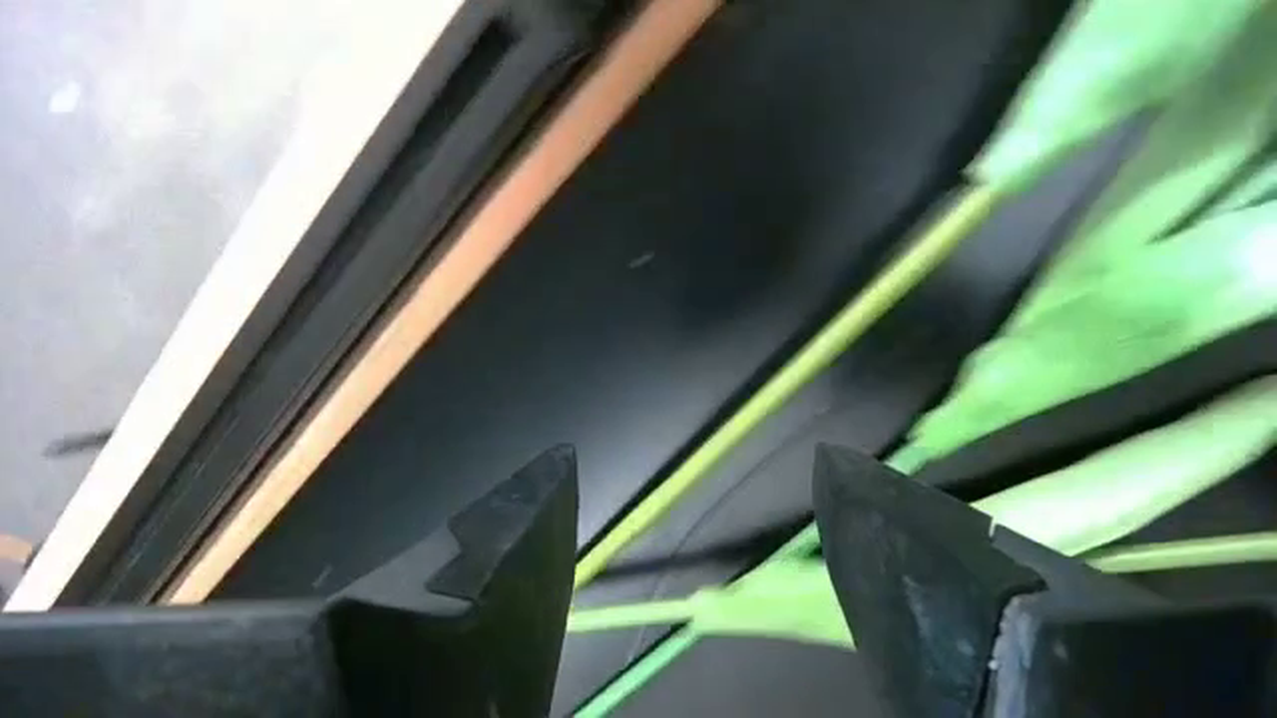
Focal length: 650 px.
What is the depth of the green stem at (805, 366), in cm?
14.1
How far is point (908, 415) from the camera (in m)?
0.127
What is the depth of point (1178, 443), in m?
0.113
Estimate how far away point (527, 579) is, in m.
0.070
